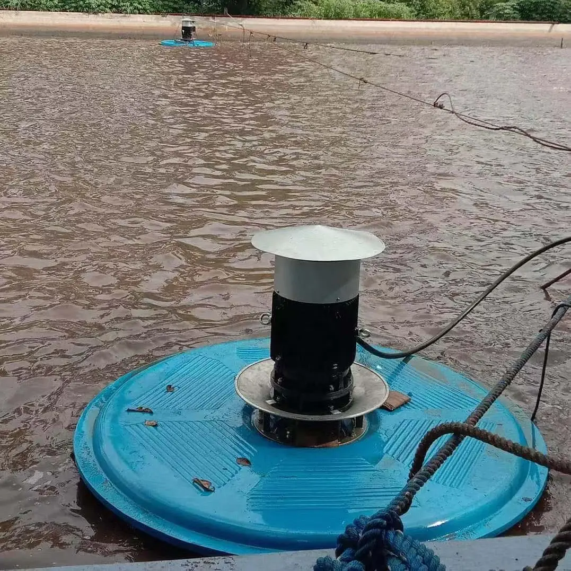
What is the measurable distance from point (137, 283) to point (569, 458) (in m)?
3.38

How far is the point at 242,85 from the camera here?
1480 cm

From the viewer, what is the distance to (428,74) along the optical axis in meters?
17.5

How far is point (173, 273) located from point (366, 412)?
298 cm

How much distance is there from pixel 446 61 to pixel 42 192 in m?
15.6

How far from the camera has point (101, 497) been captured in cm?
295

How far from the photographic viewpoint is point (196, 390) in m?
3.62

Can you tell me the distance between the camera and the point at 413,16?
1292 inches

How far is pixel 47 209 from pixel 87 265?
5.07ft

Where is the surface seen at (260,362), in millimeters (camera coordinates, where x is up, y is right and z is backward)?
(-397, -131, -3646)

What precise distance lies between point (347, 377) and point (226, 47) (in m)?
19.8

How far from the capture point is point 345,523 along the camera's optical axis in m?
2.75

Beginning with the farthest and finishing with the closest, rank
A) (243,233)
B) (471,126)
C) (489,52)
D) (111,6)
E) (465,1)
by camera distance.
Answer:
1. (465,1)
2. (111,6)
3. (489,52)
4. (471,126)
5. (243,233)

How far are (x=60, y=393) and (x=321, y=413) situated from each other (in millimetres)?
1714

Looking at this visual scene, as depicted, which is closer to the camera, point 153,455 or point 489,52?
point 153,455

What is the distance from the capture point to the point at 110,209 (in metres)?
7.16

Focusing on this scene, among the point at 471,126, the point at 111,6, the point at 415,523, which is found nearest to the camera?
the point at 415,523

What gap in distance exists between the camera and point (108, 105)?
11930 mm

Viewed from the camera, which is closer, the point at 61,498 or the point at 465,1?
the point at 61,498

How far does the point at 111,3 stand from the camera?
91.9 ft

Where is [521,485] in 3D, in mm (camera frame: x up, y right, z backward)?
(-878, 1036, -3119)

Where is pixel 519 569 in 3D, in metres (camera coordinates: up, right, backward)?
(-0.74, 0.61, -1.86)
